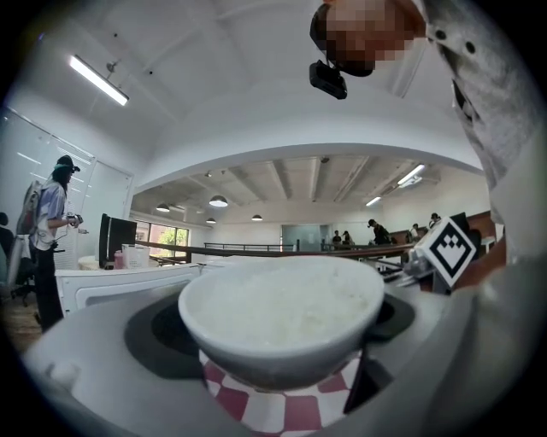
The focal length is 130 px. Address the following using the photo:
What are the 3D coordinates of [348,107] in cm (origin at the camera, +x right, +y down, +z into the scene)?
(97.6, -150.1, 128.5)

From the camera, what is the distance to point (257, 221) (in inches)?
233.54

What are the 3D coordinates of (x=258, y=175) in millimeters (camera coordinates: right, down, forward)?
(-636, -1582, 4546)

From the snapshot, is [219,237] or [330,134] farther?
[219,237]

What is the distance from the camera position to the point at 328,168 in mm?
3962

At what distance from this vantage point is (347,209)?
18.043 ft

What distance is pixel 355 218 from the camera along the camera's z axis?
5.372m

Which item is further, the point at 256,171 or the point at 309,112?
the point at 256,171

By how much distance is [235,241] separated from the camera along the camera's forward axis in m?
5.778

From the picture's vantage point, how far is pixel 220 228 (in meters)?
5.869

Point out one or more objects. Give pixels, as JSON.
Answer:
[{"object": "bowl", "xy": [282, 311]}]

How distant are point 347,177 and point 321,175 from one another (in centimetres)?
96.1

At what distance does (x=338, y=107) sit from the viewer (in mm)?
1313

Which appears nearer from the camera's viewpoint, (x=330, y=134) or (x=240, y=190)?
(x=330, y=134)

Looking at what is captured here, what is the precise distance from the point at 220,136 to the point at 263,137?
0.694 meters

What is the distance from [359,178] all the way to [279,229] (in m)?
3.800

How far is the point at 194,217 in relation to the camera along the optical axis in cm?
511.0

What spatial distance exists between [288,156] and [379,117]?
55.33 inches
